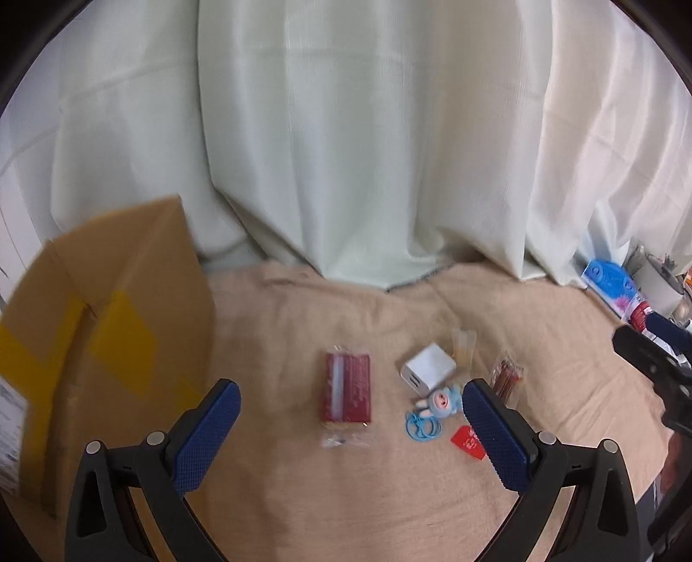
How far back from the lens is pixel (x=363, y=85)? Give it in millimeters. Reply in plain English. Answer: The distance between the lens and pixel (x=363, y=85) is 213 millimeters.
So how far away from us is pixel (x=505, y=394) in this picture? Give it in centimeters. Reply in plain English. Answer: Measured from the camera, pixel (x=505, y=394) is 25 centimeters away.
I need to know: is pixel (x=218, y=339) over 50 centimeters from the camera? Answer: No.
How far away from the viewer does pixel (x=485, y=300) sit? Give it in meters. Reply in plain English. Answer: Pixel (x=485, y=300) lies at roughly 0.36 meters from the camera.
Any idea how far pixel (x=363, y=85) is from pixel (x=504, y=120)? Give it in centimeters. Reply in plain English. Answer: From pixel (x=363, y=85) to pixel (x=504, y=120) it is 15 centimeters.
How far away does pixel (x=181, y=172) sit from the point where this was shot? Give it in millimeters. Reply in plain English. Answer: From the lens, pixel (x=181, y=172) is about 222 millimeters away.
